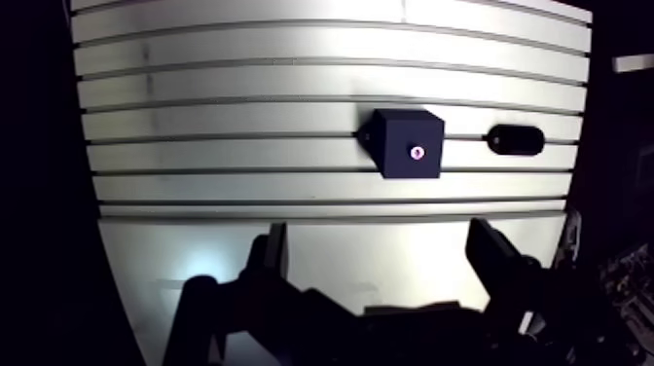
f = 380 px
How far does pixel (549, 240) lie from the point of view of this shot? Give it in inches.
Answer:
Roughly 22.3 inches
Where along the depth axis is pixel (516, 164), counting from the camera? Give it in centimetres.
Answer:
Roughly 52.4 centimetres
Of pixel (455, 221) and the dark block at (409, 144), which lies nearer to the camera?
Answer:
The dark block at (409, 144)
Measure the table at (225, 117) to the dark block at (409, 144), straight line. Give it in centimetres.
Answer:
Roughly 24.2 centimetres
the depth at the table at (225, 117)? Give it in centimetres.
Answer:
Roughly 48.7 centimetres
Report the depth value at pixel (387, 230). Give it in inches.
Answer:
Roughly 21.6 inches
